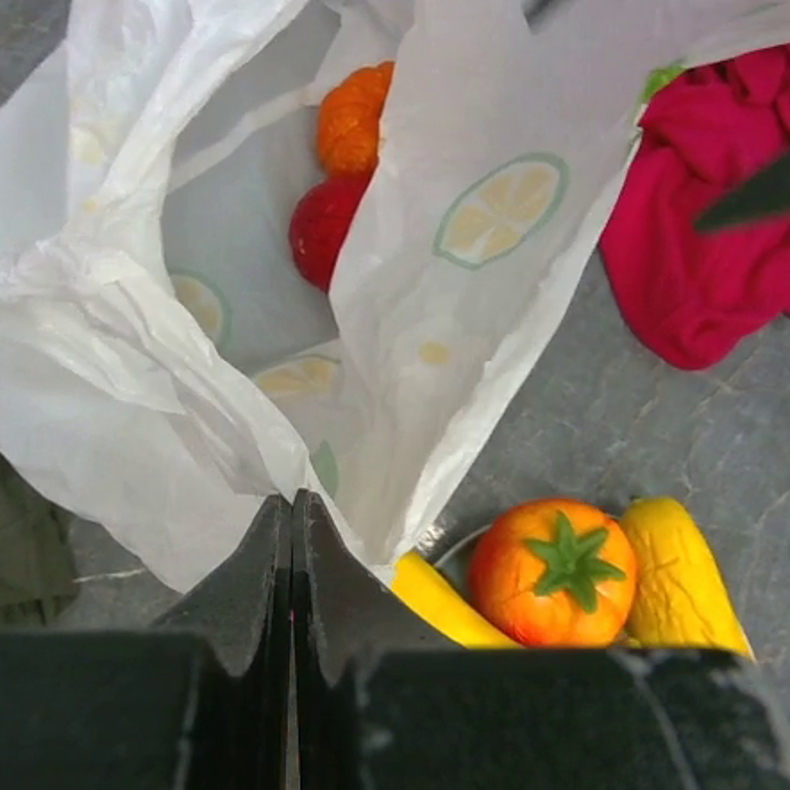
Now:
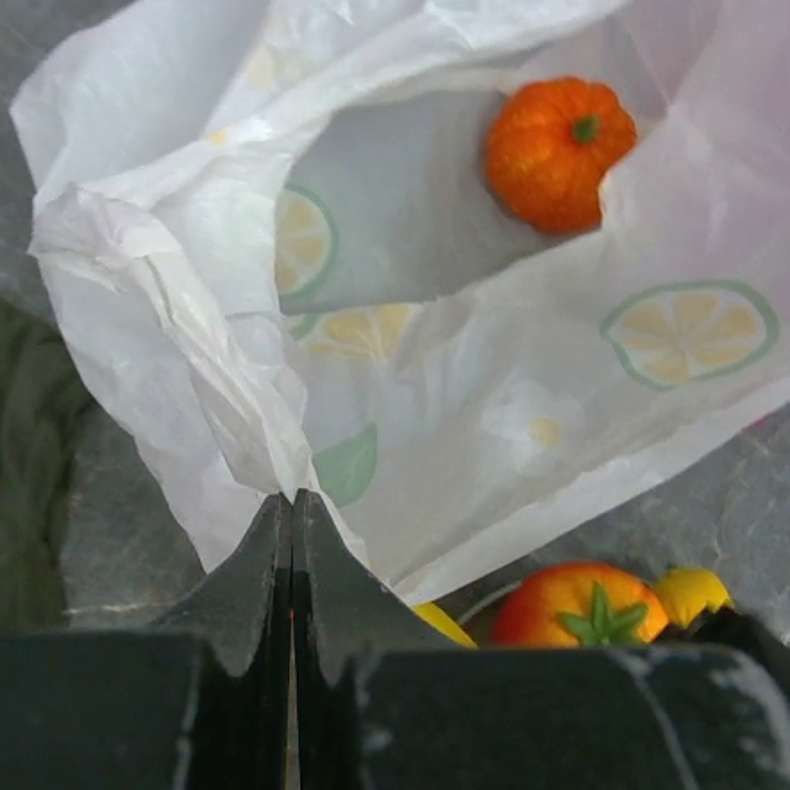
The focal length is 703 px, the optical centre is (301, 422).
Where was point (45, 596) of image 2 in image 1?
[55, 563]
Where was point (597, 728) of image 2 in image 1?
on the gripper
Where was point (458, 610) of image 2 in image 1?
[436, 554]
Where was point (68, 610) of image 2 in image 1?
[78, 578]
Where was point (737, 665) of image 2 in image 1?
on the gripper
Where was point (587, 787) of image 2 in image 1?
on the gripper
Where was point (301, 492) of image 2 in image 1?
on the gripper
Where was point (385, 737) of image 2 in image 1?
on the gripper
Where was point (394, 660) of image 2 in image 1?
on the gripper
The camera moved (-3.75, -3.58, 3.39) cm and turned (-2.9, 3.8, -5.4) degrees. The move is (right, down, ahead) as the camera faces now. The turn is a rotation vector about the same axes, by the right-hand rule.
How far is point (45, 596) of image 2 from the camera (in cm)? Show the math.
In image 1: (55, 563)
Lens distortion: small
Corrected for the turn = (55, 563) rotated by (2.9, -3.8, 5.4) degrees = (-7, 503)
Shift in y = 503 − 596 = -93 px
Pixels from centre = 503 − 422 = 81 px
Depth = (focal length × move down − pixels from centre × move ahead) ÷ shift = (703 × (-3.58) − 81 × 3.39) ÷ (-93) = (-2516.74 − 274.59) ÷ (-93) = -2791.33 ÷ (-93) = 30.0 cm
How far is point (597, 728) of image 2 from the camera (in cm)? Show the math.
In image 1: it moves with the camera, so can't triangulate
Depth ≈ 3.1 cm
